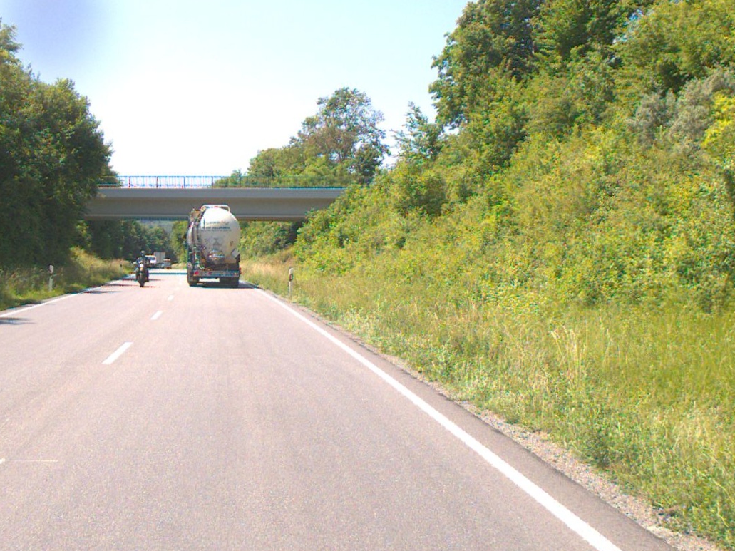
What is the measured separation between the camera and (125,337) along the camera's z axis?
21619 millimetres

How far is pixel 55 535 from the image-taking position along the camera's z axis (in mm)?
6082

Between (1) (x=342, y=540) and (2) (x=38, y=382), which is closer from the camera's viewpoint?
(1) (x=342, y=540)

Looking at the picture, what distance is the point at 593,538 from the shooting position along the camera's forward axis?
6447mm

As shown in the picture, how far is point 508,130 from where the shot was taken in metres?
55.1

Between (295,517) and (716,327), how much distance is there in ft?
40.3

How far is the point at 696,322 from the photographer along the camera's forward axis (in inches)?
721

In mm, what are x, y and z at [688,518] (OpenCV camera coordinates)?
(1942, 1409, 7266)

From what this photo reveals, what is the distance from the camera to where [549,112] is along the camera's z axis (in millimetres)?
50629

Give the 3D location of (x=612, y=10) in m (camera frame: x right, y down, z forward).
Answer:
(9.90, -10.25, 47.55)

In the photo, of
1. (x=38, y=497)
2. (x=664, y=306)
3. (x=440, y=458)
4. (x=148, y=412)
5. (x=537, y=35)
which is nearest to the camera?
(x=38, y=497)

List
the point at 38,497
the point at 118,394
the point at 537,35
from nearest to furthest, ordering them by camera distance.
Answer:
the point at 38,497 < the point at 118,394 < the point at 537,35

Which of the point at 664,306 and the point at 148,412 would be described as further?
the point at 664,306

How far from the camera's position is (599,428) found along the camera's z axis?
372 inches

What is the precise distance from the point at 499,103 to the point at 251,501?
5157cm

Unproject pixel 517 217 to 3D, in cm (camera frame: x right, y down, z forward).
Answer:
(510, -189, 3991)

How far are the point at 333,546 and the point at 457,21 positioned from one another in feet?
227

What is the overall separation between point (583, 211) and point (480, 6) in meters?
44.2

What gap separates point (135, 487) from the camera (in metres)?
7.52

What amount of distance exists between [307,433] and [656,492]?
10.2 feet

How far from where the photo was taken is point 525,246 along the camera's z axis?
102 ft

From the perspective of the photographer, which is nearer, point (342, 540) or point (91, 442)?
point (342, 540)

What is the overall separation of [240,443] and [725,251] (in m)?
11.6
